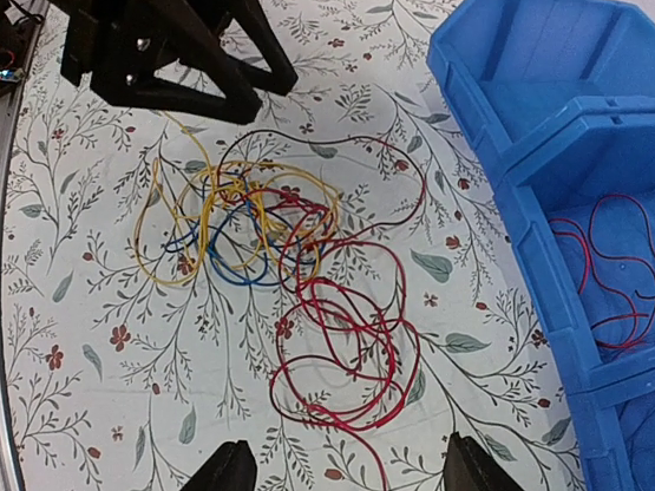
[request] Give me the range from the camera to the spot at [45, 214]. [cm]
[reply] The depth is 30.9 cm.
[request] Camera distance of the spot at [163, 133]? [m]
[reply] The spot at [163, 133] sits about 0.342 m away.
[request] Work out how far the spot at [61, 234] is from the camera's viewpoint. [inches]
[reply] 11.8 in, roughly.
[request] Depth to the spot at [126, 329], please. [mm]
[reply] The depth is 265 mm.
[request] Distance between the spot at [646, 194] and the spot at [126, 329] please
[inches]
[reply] ~18.7 in
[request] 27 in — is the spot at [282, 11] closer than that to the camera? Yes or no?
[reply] yes
